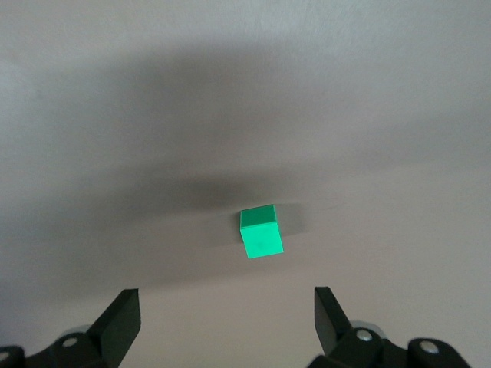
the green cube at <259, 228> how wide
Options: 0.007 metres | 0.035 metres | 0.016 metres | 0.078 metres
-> 0.035 metres
